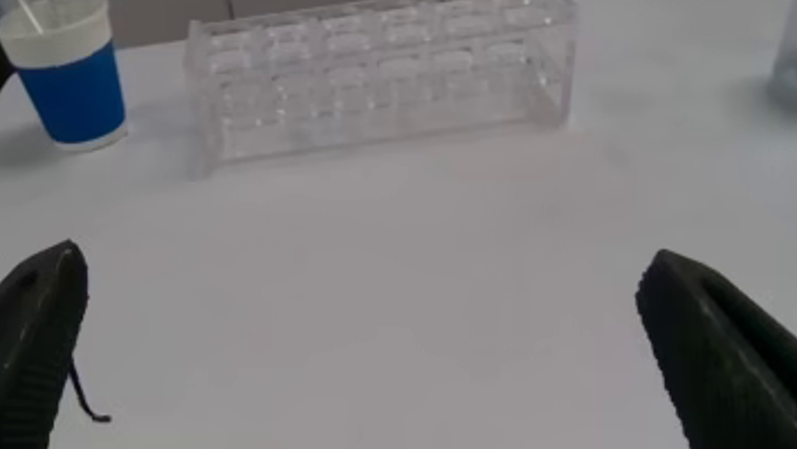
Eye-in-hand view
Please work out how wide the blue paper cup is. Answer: Close to 6.3 cm.
